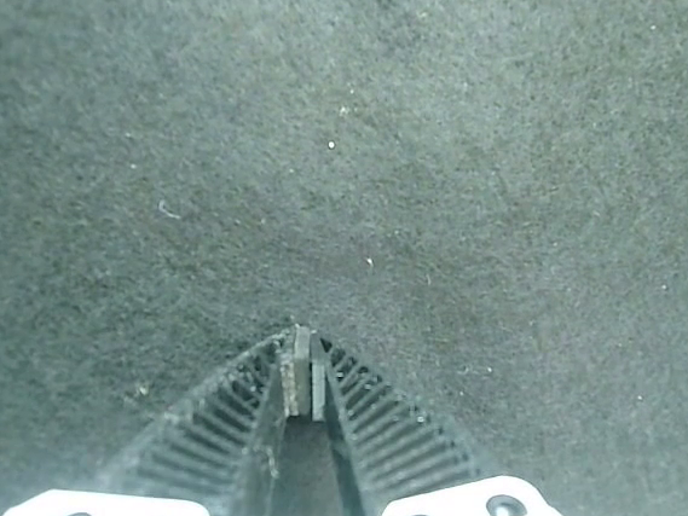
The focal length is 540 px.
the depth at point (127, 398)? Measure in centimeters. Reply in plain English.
The camera sees point (127, 398) at a depth of 13 cm.
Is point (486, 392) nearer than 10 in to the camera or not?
yes
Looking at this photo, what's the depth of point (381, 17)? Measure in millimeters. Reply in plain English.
Relative to the camera, point (381, 17) sits at a depth of 143 mm.
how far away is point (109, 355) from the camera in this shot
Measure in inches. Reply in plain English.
The camera sees point (109, 355) at a depth of 5 in.
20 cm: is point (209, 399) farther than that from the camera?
no
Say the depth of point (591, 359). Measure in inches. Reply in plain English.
From the lens, point (591, 359) is about 6 in away.
